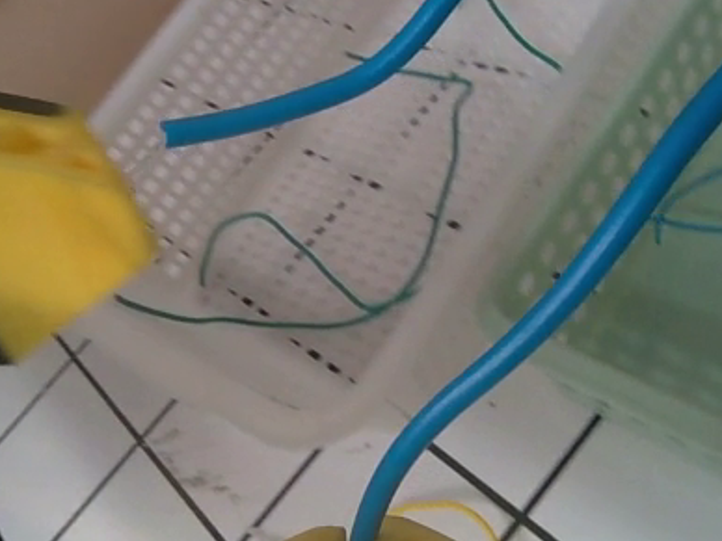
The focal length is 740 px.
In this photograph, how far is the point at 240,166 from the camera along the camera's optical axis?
48.4 centimetres

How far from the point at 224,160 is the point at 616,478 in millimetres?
310

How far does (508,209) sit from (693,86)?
0.13m

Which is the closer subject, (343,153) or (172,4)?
(343,153)

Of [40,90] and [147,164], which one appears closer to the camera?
[147,164]

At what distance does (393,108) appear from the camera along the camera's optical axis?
0.46 m

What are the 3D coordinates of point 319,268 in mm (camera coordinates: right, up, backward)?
(-24, 1, -417)

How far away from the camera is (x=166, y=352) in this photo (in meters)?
0.29

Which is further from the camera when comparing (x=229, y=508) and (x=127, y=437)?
(x=127, y=437)

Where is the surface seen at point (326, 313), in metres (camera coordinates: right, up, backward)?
(-0.019, -0.023, -0.398)

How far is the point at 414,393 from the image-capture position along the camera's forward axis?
0.34m

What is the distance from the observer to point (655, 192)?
76mm

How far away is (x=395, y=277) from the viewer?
389 mm

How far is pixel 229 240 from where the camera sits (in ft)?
1.52

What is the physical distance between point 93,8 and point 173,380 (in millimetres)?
512

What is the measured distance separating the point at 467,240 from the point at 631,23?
112 millimetres

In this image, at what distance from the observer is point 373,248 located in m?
0.41

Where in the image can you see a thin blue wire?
(642, 209)
